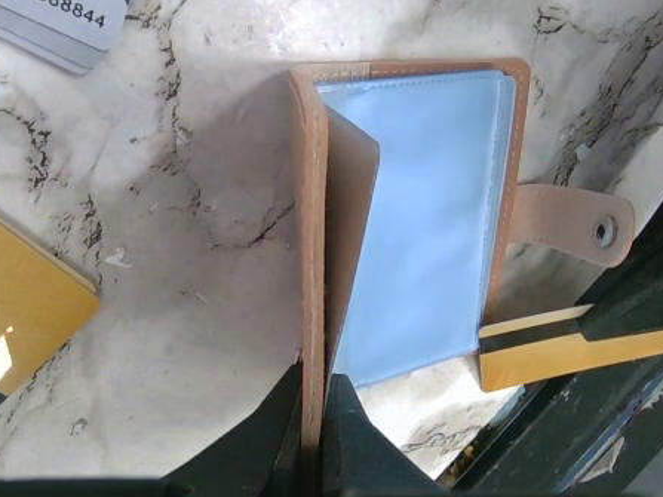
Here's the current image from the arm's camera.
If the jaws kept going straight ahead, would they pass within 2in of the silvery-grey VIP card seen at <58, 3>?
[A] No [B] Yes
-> A
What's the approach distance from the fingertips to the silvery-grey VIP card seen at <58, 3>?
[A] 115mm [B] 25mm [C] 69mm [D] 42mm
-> D
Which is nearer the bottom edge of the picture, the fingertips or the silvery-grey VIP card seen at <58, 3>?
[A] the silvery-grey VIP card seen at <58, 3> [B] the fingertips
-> B
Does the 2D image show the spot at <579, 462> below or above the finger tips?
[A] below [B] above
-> A
